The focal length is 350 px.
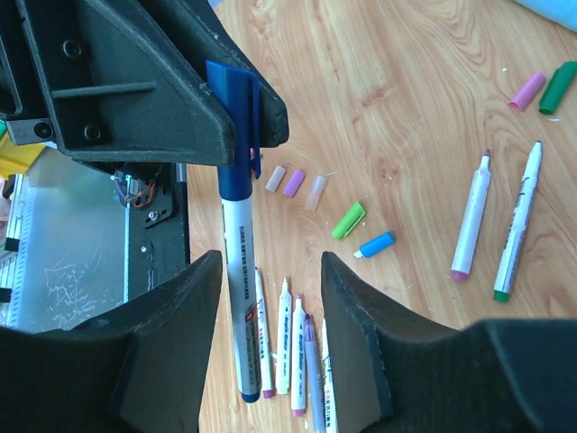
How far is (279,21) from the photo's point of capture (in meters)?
0.488

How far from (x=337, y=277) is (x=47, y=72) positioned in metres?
0.122

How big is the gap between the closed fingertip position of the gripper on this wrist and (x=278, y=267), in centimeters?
23.7

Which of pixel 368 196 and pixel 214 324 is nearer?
pixel 214 324

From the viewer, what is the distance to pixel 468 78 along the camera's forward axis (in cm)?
32.2

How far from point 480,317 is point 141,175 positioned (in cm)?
46.0

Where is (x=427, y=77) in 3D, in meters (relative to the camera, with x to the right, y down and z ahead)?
(0.140, -0.136, 0.345)

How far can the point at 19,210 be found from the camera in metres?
0.806

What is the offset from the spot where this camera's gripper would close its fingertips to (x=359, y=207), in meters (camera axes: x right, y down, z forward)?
(0.077, -0.026, 0.189)

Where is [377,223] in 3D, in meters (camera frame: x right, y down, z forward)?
(0.087, 0.009, 0.335)

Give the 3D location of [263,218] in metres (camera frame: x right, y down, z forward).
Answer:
(-0.026, 0.005, 0.411)

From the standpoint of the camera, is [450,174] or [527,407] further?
[450,174]

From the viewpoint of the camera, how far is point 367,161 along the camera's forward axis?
357 mm

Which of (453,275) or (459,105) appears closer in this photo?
(453,275)

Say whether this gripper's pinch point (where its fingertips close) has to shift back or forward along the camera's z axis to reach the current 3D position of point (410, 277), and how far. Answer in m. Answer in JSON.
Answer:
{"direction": "forward", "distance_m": 0.156}

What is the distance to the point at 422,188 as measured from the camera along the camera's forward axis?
319mm

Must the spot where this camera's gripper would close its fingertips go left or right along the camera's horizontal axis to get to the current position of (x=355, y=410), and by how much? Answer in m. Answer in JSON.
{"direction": "right", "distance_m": 0.022}

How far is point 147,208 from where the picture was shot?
53.0cm

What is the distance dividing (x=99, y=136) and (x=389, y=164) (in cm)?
27.1

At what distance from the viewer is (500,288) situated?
0.847 feet

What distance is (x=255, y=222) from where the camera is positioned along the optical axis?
0.416 m

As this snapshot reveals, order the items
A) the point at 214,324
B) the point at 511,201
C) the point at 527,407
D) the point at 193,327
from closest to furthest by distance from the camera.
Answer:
the point at 527,407 < the point at 193,327 < the point at 214,324 < the point at 511,201

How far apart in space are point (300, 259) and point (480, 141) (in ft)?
0.660

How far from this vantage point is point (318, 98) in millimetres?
413

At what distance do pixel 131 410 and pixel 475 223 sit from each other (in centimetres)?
28.3

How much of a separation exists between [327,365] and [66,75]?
29.7 cm

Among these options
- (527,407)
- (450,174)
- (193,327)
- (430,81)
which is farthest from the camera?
(430,81)
